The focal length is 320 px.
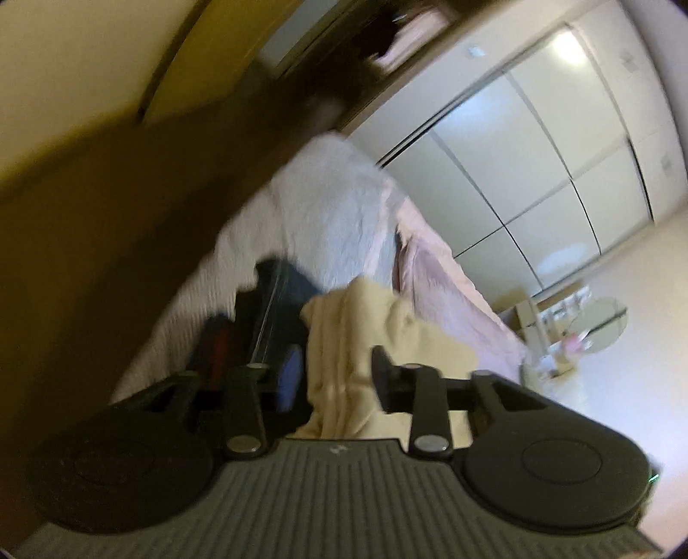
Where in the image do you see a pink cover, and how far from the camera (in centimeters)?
[447,293], 76.8 centimeters

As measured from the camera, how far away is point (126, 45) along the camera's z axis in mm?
729

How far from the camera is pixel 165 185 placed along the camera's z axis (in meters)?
1.156

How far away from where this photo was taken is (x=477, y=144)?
1680mm

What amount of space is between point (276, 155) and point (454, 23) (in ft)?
4.464

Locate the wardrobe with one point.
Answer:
(537, 163)

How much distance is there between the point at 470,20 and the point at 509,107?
1.842 feet

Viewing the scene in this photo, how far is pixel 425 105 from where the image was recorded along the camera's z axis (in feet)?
5.202

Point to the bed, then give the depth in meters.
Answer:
(326, 201), 0.667 meters

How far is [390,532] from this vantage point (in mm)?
38

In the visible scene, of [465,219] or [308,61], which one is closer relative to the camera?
[465,219]

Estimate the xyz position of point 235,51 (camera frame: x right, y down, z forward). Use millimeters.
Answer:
(-548, -1216, 1374)

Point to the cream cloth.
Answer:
[356, 336]

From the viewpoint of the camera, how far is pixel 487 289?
2342mm

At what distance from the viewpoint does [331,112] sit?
2680 mm

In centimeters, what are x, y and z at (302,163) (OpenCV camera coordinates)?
(-8.1, -26.6, 73.0)

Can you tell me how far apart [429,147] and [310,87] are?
1910mm

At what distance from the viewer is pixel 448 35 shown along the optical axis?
1.311 m

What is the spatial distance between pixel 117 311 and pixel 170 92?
1.041 m

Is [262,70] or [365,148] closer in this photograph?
[365,148]
